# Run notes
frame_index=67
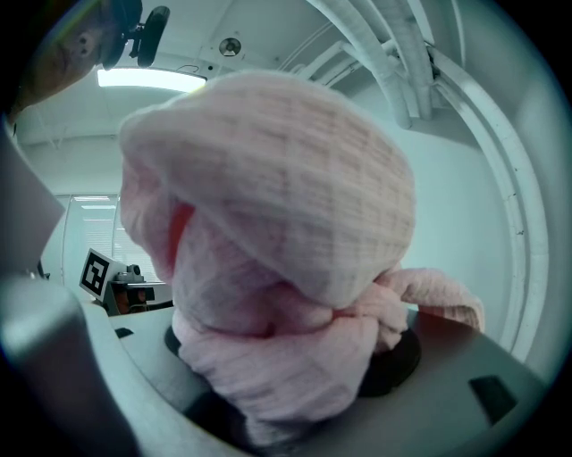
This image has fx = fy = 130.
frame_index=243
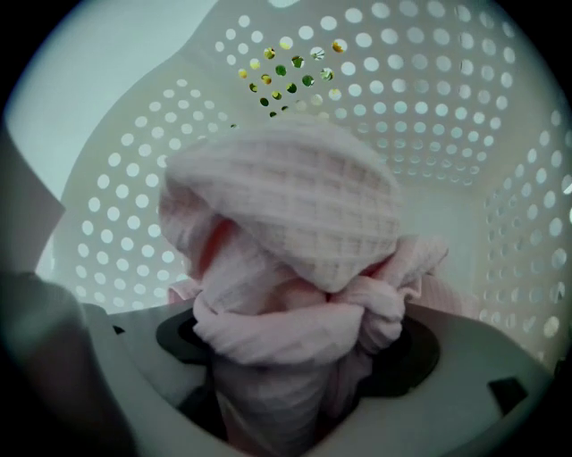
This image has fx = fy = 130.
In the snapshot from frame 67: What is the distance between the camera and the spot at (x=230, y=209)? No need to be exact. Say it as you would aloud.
fifty-two millimetres

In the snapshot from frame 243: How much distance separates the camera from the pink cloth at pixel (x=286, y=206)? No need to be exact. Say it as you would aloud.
fifty-four millimetres

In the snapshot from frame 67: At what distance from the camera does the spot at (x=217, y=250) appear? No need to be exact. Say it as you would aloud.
fifty-six millimetres

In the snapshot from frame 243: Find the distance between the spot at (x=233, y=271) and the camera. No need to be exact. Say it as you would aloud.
fifty-nine millimetres

